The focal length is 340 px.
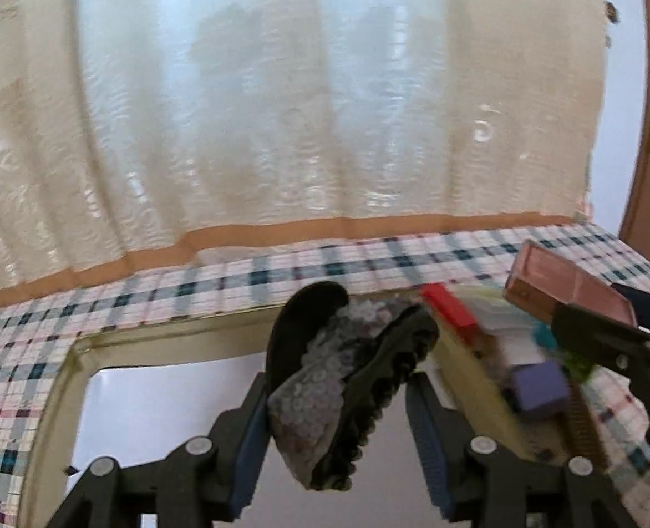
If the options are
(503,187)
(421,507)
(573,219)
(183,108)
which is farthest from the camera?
(573,219)

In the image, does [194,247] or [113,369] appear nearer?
[113,369]

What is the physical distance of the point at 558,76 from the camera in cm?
34.7

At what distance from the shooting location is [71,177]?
30.1 cm

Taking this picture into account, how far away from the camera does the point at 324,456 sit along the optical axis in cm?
8.5

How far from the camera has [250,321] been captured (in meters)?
0.255

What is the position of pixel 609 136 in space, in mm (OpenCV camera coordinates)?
(595, -293, 495)

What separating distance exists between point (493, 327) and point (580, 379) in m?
0.100

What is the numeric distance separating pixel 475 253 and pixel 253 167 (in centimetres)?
29.9

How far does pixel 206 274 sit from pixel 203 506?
35.1cm

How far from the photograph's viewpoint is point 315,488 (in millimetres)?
86

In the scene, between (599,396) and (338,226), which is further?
(338,226)

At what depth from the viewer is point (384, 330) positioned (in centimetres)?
10.5

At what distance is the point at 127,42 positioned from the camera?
254 mm

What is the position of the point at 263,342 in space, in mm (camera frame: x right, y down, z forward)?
(-49, 62, 263)

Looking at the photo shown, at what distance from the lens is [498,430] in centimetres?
15.5

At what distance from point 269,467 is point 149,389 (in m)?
0.118

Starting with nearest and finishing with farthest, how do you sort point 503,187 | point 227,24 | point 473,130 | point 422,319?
1. point 422,319
2. point 227,24
3. point 473,130
4. point 503,187

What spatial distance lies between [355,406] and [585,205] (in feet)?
2.311

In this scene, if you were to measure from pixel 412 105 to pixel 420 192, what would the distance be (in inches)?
4.65

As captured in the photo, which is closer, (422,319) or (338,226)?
(422,319)

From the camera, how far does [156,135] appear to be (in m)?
0.327

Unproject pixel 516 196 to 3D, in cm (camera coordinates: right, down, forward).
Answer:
(29.2, -11.0, 45.8)
